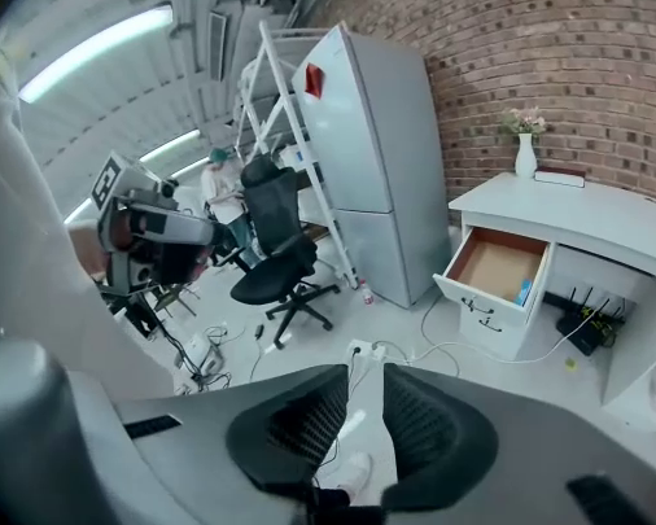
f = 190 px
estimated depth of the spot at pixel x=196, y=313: 246 cm.
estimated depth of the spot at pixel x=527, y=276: 48 cm.
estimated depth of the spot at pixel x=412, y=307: 125 cm.
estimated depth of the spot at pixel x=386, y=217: 93 cm.
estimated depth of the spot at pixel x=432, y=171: 100 cm.
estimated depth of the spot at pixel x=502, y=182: 65 cm.
